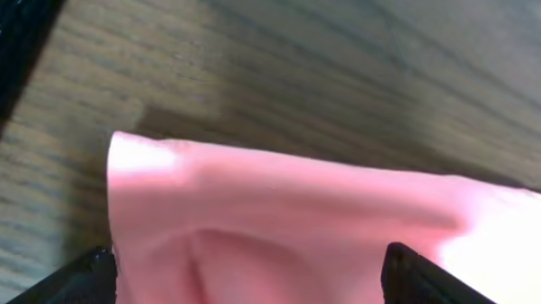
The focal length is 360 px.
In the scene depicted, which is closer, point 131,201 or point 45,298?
point 45,298

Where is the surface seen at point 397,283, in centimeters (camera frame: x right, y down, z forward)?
(3.0, 3.1, 9.0)

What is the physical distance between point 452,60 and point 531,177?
5.3cm

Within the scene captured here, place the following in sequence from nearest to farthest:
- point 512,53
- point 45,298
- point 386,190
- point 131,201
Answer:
point 45,298 → point 131,201 → point 386,190 → point 512,53

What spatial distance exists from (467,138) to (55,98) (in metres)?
0.14

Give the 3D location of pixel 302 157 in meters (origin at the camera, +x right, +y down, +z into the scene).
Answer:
(0.010, 0.002, 0.122)

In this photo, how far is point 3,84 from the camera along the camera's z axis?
0.310 feet

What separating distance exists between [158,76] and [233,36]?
2.9 cm

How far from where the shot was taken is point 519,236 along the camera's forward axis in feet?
0.45

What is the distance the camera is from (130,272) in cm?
10.5

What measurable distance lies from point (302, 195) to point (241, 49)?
5.3cm

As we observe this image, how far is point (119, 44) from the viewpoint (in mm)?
112

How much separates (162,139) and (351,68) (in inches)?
2.79

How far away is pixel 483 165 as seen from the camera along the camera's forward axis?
0.14 meters

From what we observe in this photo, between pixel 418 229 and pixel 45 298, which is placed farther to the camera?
pixel 418 229

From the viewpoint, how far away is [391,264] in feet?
0.31

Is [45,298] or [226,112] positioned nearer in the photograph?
[45,298]

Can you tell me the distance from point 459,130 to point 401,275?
0.07 m

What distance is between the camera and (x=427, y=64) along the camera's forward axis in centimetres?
14.0

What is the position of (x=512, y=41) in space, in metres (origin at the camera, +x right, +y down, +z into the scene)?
(0.097, -0.045, 0.151)

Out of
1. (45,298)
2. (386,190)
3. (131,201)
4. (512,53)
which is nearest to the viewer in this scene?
(45,298)

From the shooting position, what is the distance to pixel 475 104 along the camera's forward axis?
0.14m

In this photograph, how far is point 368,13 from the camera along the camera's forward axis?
13.6 centimetres
